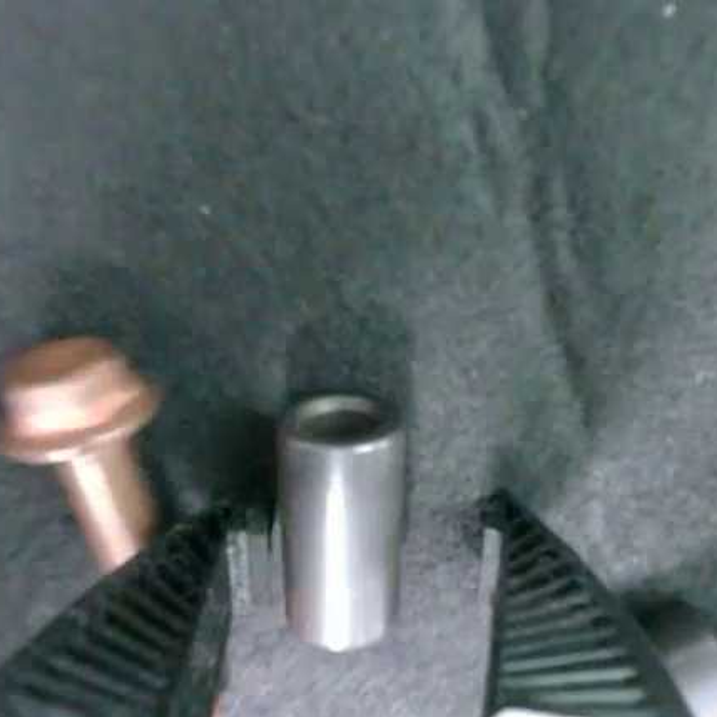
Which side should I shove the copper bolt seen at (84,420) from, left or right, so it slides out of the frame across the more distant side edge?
left
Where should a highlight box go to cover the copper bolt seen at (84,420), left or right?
left
